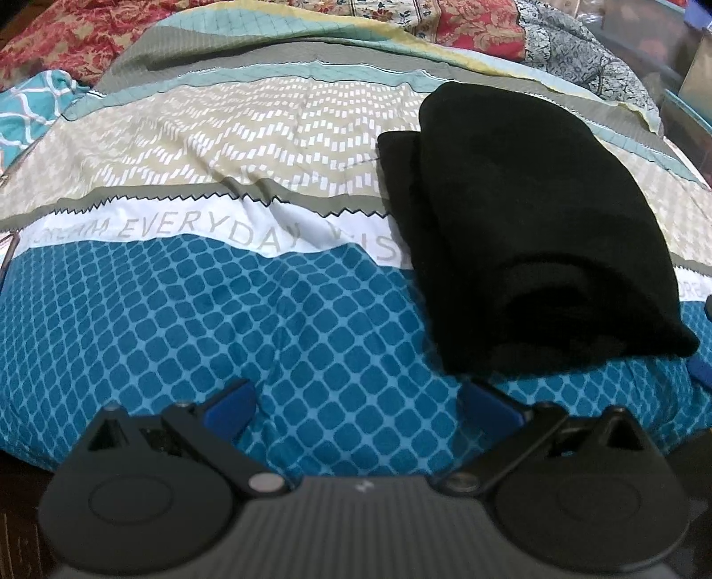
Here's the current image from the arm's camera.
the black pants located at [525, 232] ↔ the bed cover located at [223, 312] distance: 14.1 cm
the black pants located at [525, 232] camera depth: 12.1 cm
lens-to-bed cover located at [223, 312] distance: 15.0 cm
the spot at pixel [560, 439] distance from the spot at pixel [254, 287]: 15.0 cm
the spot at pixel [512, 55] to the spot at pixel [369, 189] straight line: 64.8 cm
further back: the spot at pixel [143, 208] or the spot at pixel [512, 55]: the spot at pixel [512, 55]
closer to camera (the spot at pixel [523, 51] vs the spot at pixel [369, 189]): the spot at pixel [369, 189]
